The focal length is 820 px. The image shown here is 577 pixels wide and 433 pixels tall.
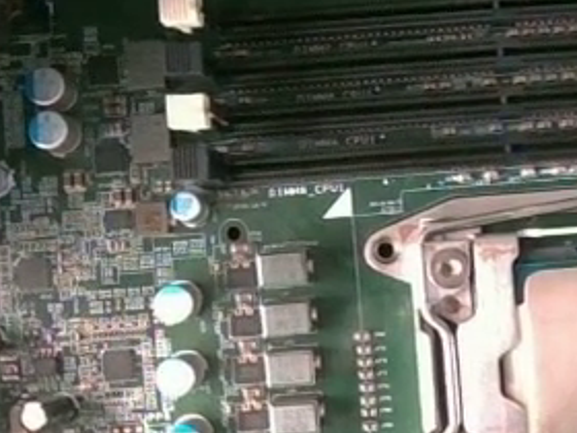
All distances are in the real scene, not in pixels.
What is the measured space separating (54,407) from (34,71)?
0.227 ft

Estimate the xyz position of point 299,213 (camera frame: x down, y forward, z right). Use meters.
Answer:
(-0.001, 0.177, 0.003)

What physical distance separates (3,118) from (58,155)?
1.5cm

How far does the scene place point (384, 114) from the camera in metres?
0.173

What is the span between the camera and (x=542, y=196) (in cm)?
16.9

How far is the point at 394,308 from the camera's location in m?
0.174

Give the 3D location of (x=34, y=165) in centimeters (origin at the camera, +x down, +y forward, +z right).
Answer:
(-1.1, 18.6, -5.3)

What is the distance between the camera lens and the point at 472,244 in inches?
6.54

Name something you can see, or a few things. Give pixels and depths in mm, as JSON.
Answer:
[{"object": "cpu cover", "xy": [472, 359], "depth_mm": 165}]

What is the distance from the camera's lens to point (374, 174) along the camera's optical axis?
0.571 feet

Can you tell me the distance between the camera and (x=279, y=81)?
0.579ft

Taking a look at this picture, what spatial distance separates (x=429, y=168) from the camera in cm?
17.2

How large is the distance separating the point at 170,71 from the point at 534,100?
0.075 m

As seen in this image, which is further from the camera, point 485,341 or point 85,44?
point 85,44

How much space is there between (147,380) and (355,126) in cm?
7.0

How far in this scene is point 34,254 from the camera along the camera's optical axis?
0.606 feet
